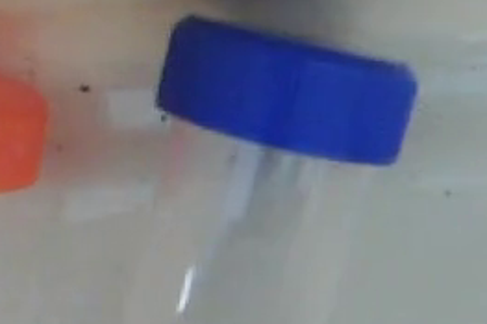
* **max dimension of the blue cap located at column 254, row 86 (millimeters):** 32
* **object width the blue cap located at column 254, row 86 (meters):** 0.014
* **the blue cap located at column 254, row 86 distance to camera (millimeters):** 112
